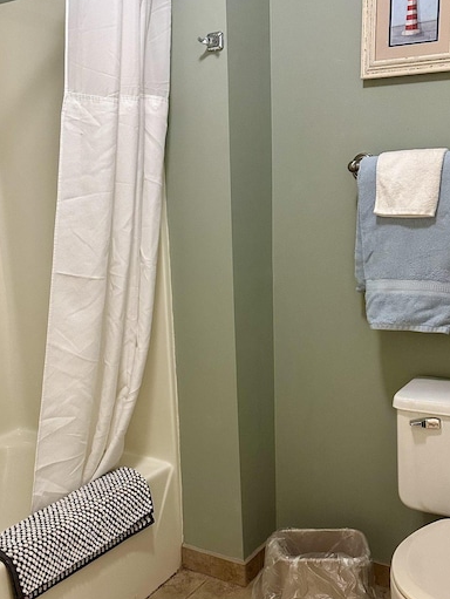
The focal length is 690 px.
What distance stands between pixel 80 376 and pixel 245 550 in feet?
2.54

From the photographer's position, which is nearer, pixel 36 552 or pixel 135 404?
pixel 36 552

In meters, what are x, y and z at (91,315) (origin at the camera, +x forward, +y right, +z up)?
(1.86, -0.36, -0.05)

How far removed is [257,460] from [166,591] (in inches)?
19.7

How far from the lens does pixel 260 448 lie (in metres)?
2.15

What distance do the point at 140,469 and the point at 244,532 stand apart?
0.38 metres

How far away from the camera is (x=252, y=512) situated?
84.3 inches

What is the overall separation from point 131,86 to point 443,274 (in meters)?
0.94

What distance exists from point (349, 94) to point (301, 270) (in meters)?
0.51

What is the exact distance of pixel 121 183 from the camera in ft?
6.12

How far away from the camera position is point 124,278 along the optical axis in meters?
1.91

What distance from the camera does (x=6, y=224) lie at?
235 cm

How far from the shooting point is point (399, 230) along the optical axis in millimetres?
1784

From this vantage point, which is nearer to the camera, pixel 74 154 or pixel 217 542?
pixel 74 154

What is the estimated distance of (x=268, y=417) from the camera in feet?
7.15

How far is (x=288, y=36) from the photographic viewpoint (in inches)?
78.4

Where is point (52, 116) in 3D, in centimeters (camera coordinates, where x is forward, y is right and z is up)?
(215, -53, 55)

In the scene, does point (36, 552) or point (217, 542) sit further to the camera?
point (217, 542)

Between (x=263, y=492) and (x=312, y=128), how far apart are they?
113 cm

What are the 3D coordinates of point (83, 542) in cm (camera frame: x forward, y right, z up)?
(177, -37, -63)

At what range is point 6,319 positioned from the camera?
240 cm
